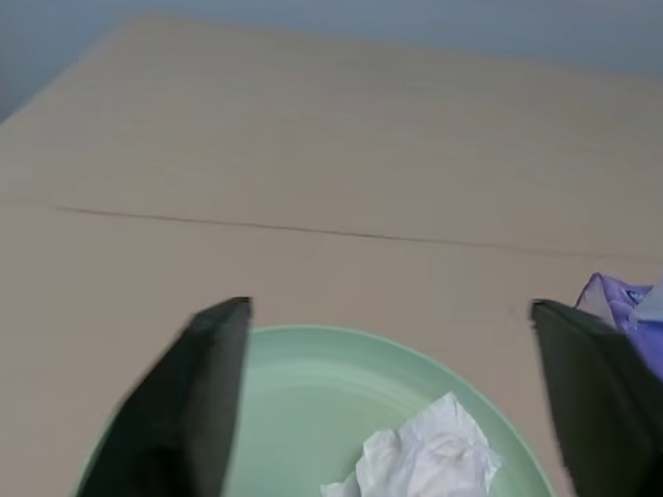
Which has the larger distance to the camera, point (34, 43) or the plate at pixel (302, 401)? Point (34, 43).
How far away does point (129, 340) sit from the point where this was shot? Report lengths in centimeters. 30.5 centimeters.
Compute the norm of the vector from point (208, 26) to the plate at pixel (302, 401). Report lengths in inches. 29.7 inches.
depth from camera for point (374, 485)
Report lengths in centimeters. 20.2 centimeters.
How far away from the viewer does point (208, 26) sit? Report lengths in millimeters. 864 millimeters.
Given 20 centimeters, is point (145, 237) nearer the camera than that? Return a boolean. False
